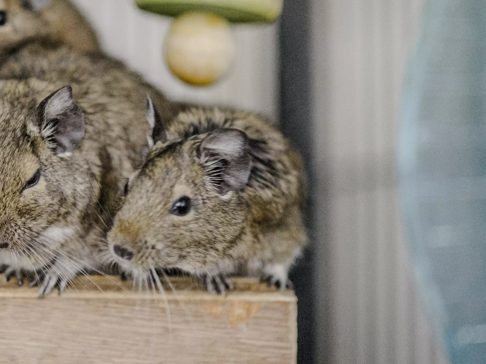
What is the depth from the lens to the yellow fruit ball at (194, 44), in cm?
93.7
